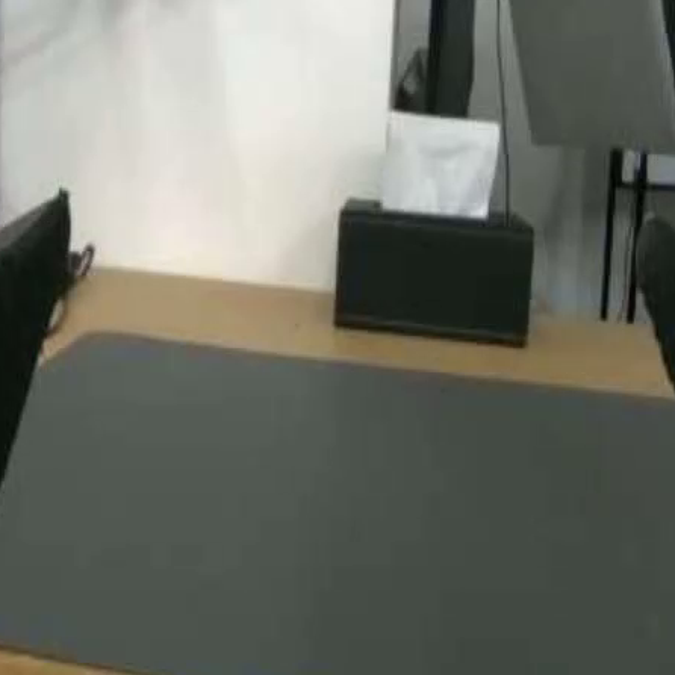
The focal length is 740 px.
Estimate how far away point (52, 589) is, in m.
0.335
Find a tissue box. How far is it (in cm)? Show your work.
Location: (424, 274)
Endpoints: (338, 263), (531, 282)
Size in the image = √((531 − 338)² + (282 − 263)²) = 194 px
True size ≈ 19.3 cm
Distance from the camera = focal length × true size / size in the image = 740 × 19.3 / 194 = 73.6 cm
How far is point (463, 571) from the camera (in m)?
0.370
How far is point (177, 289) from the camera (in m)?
0.869
